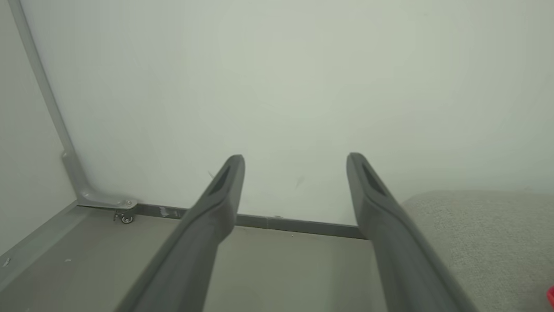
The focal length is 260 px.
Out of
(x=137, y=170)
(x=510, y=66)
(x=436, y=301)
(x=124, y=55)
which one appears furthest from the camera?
(x=137, y=170)

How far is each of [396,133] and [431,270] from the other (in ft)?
1.993

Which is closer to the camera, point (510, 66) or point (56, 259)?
point (510, 66)

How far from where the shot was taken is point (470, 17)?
18.87 inches

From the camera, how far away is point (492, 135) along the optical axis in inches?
22.14

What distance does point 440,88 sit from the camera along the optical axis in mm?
546

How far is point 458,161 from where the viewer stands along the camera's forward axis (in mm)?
605

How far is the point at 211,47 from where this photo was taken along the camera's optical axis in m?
0.624

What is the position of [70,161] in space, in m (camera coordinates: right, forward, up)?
(-0.658, 0.830, -0.017)

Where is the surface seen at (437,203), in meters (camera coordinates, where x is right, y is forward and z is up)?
(0.246, 0.383, -0.072)

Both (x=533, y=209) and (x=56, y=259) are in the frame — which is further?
(x=56, y=259)

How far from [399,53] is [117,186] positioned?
93.3 cm

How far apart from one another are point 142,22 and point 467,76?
0.730 metres

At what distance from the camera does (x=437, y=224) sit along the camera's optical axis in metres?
0.345

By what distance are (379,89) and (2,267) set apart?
1.053 metres

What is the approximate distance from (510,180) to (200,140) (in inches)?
31.52

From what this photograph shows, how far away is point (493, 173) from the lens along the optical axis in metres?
0.598

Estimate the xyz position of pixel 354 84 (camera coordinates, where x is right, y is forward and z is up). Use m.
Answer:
(0.174, 0.583, 0.159)

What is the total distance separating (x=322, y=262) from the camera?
71.7 cm

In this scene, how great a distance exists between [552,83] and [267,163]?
644 mm

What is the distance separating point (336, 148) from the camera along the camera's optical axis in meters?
0.663

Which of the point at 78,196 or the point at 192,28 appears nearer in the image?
the point at 192,28

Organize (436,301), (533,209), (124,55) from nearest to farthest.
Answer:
(436,301) → (533,209) → (124,55)
